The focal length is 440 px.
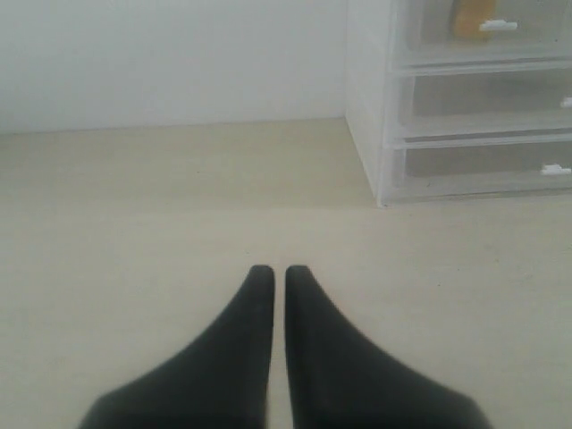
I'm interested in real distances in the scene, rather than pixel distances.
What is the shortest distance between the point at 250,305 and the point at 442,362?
0.869 ft

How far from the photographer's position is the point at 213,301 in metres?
0.370

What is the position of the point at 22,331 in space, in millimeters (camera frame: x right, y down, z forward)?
(-209, 109, 356)

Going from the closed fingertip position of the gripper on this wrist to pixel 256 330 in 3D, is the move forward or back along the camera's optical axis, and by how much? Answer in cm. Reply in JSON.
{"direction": "back", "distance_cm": 3.9}

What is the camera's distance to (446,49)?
0.385 meters

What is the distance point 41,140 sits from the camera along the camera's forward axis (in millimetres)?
673

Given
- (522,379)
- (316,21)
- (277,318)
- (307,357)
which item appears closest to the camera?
(307,357)

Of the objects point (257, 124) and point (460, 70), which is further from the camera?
point (257, 124)

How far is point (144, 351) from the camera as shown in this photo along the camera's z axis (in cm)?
33.2

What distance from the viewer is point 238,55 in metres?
0.613

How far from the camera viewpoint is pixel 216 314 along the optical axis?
358 mm

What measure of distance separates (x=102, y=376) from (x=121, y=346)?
0.086 feet

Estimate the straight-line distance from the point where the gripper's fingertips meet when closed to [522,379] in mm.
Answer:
251

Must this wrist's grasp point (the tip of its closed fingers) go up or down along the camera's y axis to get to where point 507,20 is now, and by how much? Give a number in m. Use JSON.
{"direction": "up", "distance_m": 0.178}

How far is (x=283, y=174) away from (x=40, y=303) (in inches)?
11.40

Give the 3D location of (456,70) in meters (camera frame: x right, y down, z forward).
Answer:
(0.152, -0.110, 0.391)

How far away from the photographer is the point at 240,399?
55 mm

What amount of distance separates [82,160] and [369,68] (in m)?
0.405

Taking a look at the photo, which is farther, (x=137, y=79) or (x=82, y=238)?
(x=137, y=79)

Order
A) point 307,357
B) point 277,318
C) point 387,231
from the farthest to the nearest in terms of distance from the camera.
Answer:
point 387,231 > point 277,318 > point 307,357

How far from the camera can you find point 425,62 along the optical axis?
1.280 ft

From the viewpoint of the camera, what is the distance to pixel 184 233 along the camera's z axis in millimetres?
454

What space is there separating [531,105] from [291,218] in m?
0.253

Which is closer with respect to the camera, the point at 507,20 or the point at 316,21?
the point at 507,20

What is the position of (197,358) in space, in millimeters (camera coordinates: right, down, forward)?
(-14, 26, 69)

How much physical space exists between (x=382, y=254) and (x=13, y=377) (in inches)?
12.14

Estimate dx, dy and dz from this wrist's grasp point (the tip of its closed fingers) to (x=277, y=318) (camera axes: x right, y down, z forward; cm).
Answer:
(-0.7, 6.6, 22.7)
